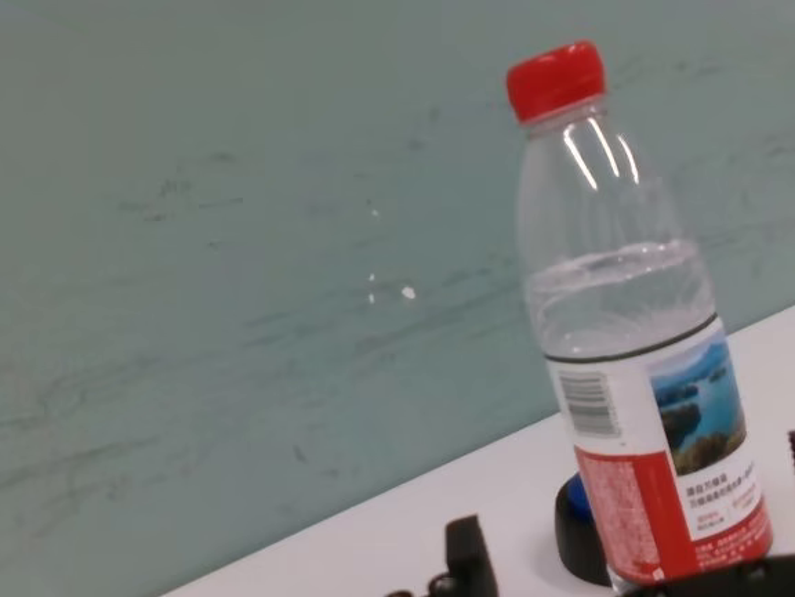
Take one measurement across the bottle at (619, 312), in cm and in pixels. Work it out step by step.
True size ≈ 6.4 cm
Edge pixels: (535, 333), (713, 290)
Apparent size = √((713 − 535)² + (333 − 290)²) = 183 px
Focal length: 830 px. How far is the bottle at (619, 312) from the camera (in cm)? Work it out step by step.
Depth = focal length × true size ÷ apparent size = 830 × 6.4 ÷ 183 = 29.0 cm
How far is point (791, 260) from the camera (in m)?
0.704
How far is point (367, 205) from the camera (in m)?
0.551
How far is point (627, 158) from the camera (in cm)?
28.8
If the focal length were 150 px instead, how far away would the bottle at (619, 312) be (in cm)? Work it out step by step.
Depth = focal length × true size ÷ apparent size = 150 × 6.4 ÷ 183 = 5.2 cm
